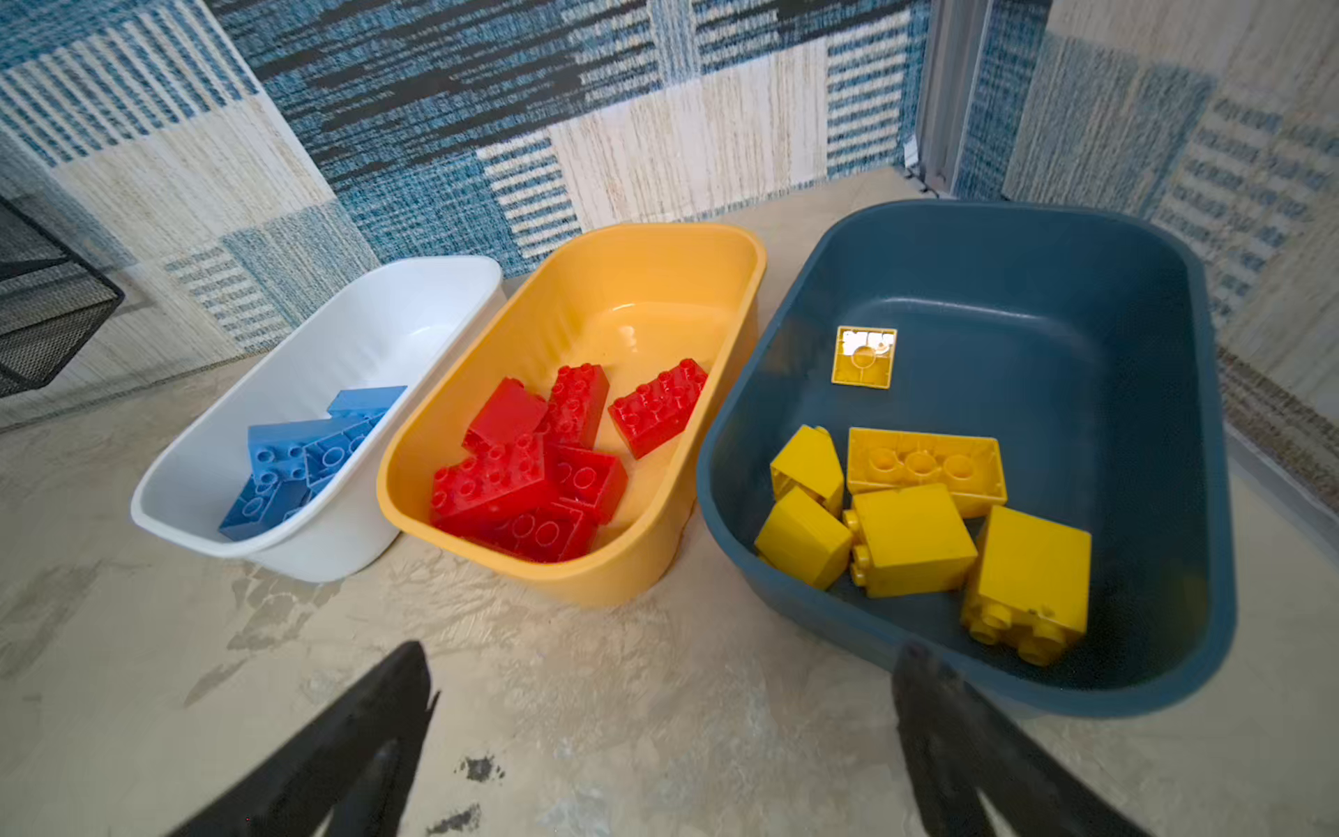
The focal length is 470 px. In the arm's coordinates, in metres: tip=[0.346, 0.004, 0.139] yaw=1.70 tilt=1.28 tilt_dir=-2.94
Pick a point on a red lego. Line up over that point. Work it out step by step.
Red lego: pixel (653, 411)
Spot straight below the gripper: (734, 798)
Gap right in the picture ~ -0.023 m
Gap up in the picture ~ 0.168 m
Picture right, in the arm's axes = (cos(yaw), sin(yaw)) = (cos(1.70), sin(1.70)) = (-0.129, 0.992)
Picture up, in the arm's axes = (-sin(yaw), cos(yaw)) = (-0.992, -0.129)
Move = gap right * picture right + gap up * picture up = -0.023 * (-0.129, 0.992) + 0.168 * (-0.992, -0.129) = (-0.164, -0.044) m
Target = tip + move = (0.346, 0.004) + (-0.164, -0.044) = (0.182, -0.040) m
Distance to move = sqrt((-0.164)**2 + (-0.044)**2) = 0.170 m
Lined up already (within 0.02 m)? 0.170 >= 0.02, so no
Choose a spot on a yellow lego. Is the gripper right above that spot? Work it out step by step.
Yellow lego: pixel (1025, 605)
Spot straight below the gripper: (734, 798)
Gap right in the picture ~ 0.113 m
Gap up in the picture ~ 0.042 m
Picture right, in the arm's axes = (cos(yaw), sin(yaw)) = (cos(1.70), sin(1.70)) = (-0.129, 0.992)
Picture up, in the arm's axes = (-sin(yaw), cos(yaw)) = (-0.992, -0.129)
Move = gap right * picture right + gap up * picture up = 0.113 * (-0.129, 0.992) + 0.042 * (-0.992, -0.129) = (-0.056, 0.107) m
Target = tip + move = (0.346, 0.004) + (-0.056, 0.107) = (0.290, 0.111) m
Distance to move = sqrt((-0.056)**2 + 0.107**2) = 0.121 m
Lined up (within 0.02 m)? 0.121 >= 0.02, so no
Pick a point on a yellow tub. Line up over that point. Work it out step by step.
Yellow tub: pixel (639, 298)
Spot straight below the gripper: (734, 798)
Gap right in the picture ~ -0.036 m
Gap up in the picture ~ 0.299 m
Picture right, in the arm's axes = (cos(yaw), sin(yaw)) = (cos(1.70), sin(1.70)) = (-0.129, 0.992)
Picture up, in the arm's axes = (-sin(yaw), cos(yaw)) = (-0.992, -0.129)
Move = gap right * picture right + gap up * picture up = -0.036 * (-0.129, 0.992) + 0.299 * (-0.992, -0.129) = (-0.292, -0.074) m
Target = tip + move = (0.346, 0.004) + (-0.292, -0.074) = (0.054, -0.070) m
Distance to move = sqrt((-0.292)**2 + (-0.074)**2) = 0.301 m
Lined up already (within 0.02 m)? 0.301 >= 0.02, so no
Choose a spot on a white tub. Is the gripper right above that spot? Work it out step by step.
White tub: pixel (392, 329)
Spot straight below the gripper: (734, 798)
Gap right in the picture ~ -0.264 m
Gap up in the picture ~ 0.325 m
Picture right, in the arm's axes = (cos(yaw), sin(yaw)) = (cos(1.70), sin(1.70)) = (-0.129, 0.992)
Picture up, in the arm's axes = (-sin(yaw), cos(yaw)) = (-0.992, -0.129)
Move = gap right * picture right + gap up * picture up = -0.264 * (-0.129, 0.992) + 0.325 * (-0.992, -0.129) = (-0.288, -0.304) m
Target = tip + move = (0.346, 0.004) + (-0.288, -0.304) = (0.058, -0.300) m
Distance to move = sqrt((-0.288)**2 + (-0.304)**2) = 0.419 m
Lined up (within 0.02 m)? 0.419 >= 0.02, so no
